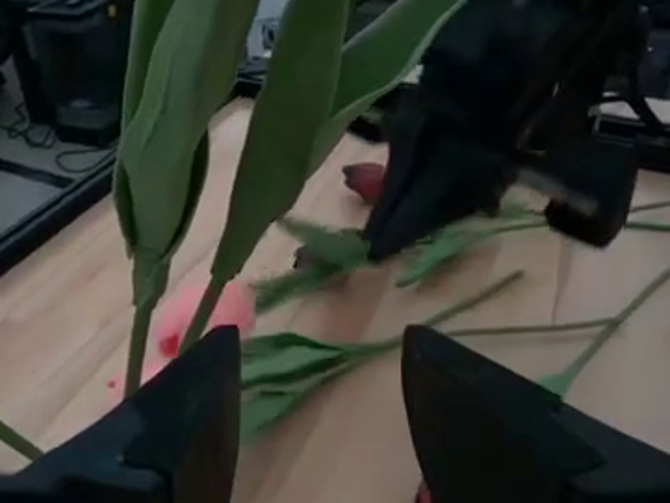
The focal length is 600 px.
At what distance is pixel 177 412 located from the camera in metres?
0.069

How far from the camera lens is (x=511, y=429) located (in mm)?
70

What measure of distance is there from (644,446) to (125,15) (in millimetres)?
2547

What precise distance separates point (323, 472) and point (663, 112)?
1.936ft

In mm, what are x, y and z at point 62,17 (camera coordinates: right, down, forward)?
(-983, -844, 2067)

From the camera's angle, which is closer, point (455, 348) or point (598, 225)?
point (455, 348)

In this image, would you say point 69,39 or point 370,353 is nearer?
point 370,353

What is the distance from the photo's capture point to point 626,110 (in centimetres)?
65.6

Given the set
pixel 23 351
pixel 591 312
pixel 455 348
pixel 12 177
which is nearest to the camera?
pixel 455 348

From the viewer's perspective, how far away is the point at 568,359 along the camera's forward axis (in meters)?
0.400

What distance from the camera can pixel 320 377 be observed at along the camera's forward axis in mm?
370

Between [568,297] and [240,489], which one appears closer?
[240,489]

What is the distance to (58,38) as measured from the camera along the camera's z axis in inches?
84.57

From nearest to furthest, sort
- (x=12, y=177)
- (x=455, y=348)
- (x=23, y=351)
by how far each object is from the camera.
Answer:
(x=455, y=348) < (x=23, y=351) < (x=12, y=177)

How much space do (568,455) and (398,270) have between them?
400 mm

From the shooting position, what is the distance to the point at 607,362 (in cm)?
39.8

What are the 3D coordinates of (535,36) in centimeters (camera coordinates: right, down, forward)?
(8.7, -9.5, 27.4)

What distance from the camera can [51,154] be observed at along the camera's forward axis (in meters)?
2.276

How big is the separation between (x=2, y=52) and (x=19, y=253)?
2.439 m

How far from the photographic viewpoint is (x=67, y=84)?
2282 mm

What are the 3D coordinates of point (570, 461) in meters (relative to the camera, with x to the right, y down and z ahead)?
(0.024, 0.021, 0.064)

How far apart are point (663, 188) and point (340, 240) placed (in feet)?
1.044

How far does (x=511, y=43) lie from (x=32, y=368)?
0.336 m
